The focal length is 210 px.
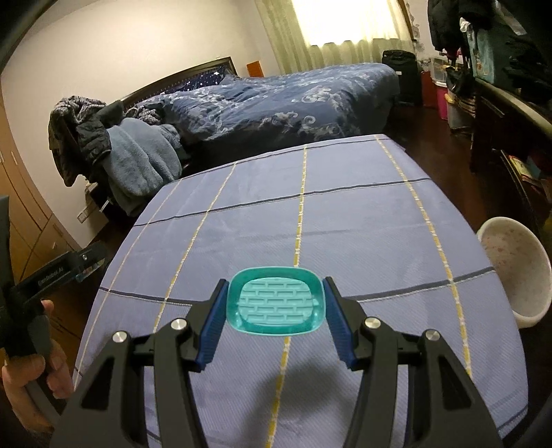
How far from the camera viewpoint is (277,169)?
382mm

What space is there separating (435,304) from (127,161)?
829 millimetres

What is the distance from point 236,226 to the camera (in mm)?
290

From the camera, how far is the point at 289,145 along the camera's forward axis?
54.1 cm

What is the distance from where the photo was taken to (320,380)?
0.424 ft

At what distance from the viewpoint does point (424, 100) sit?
68.34 inches

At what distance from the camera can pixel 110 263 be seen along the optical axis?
1.060 feet

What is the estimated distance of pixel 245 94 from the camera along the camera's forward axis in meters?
0.82

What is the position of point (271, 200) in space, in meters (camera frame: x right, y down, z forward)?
(-0.009, -0.042, 0.312)

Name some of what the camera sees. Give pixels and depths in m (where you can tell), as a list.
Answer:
- teal soap-dish-like tray [276,307]: 0.108 m
- white bin [514,272]

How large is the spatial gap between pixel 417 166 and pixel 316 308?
0.31 m

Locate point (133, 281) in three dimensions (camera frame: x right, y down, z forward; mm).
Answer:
(-225, 81, 269)

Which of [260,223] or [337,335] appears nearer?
[337,335]

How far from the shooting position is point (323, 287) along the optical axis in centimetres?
11.2

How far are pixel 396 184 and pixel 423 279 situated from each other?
155mm

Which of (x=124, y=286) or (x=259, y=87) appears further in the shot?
(x=259, y=87)

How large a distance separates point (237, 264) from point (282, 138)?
424 millimetres

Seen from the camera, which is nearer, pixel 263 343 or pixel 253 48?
pixel 263 343
